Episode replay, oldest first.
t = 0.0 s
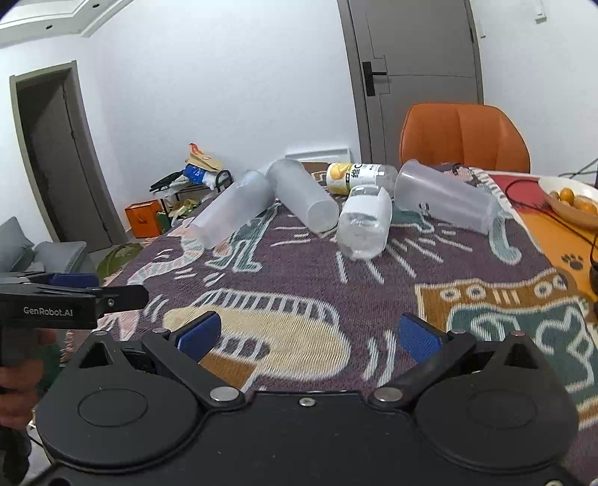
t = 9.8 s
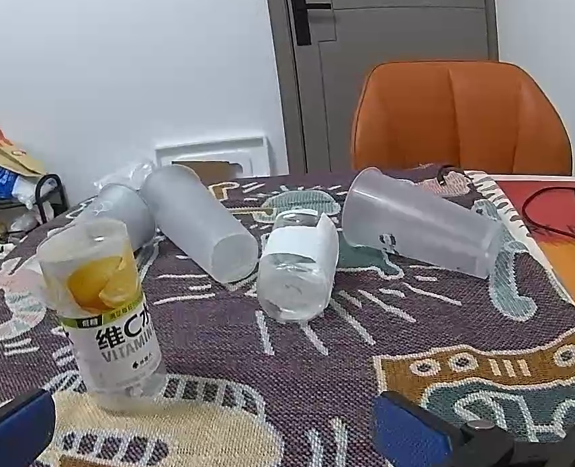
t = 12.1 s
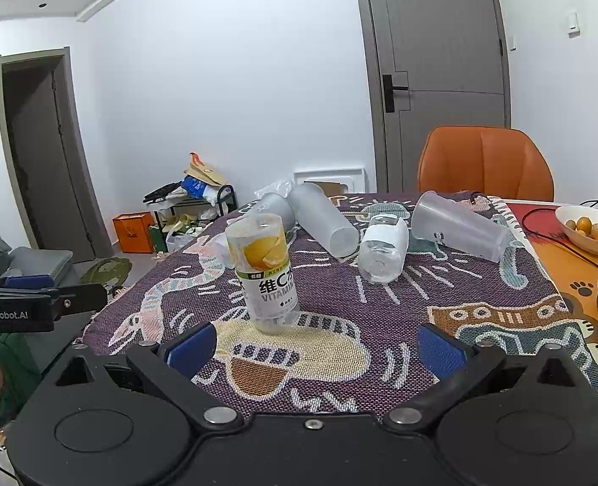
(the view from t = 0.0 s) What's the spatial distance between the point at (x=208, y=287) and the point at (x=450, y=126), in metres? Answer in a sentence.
The point at (x=450, y=126) lies at a distance from the point at (x=208, y=287) of about 0.852 meters.

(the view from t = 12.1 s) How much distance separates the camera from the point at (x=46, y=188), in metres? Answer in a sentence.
Looking through the camera, the point at (x=46, y=188) is about 2.314 meters away.

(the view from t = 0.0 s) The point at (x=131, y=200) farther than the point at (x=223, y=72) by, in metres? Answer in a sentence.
The point at (x=131, y=200) is more remote from the camera than the point at (x=223, y=72) by 0.711 meters.

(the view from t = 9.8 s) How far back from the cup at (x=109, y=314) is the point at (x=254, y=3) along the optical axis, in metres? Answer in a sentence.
Taking the cup at (x=109, y=314) as the reference, the point at (x=254, y=3) is farther away by 1.424 meters.

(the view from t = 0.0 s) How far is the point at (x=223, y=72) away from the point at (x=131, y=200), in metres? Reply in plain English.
Straight-line distance, the point at (x=223, y=72) to the point at (x=131, y=200): 1.541 meters.

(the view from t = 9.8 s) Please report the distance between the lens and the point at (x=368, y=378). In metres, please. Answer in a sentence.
In camera coordinates, the point at (x=368, y=378) has a depth of 0.332 meters.

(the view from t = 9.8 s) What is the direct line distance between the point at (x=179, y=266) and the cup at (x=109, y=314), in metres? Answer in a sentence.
Taking depth into account, the point at (x=179, y=266) and the cup at (x=109, y=314) are 0.230 meters apart.

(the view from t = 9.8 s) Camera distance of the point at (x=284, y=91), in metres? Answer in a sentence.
Measured from the camera, the point at (x=284, y=91) is 1.829 meters away.

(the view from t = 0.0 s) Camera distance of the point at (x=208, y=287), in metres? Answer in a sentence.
The distance between the lens and the point at (x=208, y=287) is 0.337 meters.

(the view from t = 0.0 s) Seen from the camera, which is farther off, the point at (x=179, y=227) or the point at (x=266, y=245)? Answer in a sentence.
Measured from the camera, the farther of the point at (x=179, y=227) and the point at (x=266, y=245) is the point at (x=179, y=227).

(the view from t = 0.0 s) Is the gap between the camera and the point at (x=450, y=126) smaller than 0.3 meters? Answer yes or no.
No

